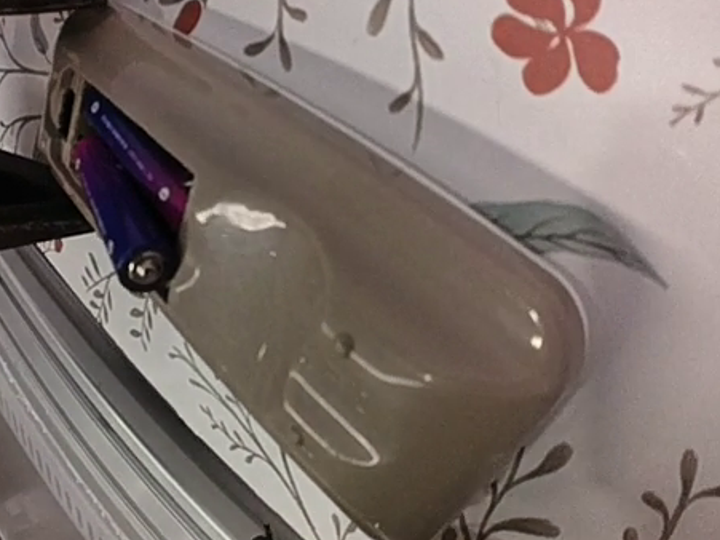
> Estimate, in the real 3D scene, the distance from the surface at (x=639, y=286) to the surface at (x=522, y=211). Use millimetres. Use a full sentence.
The vector from the surface at (x=639, y=286) to the surface at (x=522, y=211) has a length of 19 mm.
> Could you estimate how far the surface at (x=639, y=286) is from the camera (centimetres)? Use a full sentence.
Measured from the camera, the surface at (x=639, y=286) is 6.6 cm away.
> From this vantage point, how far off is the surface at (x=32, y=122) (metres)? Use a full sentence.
The distance from the camera to the surface at (x=32, y=122) is 0.165 m.
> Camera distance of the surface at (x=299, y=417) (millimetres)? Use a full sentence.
The estimated depth of the surface at (x=299, y=417) from the camera is 71 mm.
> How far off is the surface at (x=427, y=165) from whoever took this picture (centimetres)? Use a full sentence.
The distance from the camera to the surface at (x=427, y=165) is 8.2 cm.
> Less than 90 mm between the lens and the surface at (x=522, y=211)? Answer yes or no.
Yes
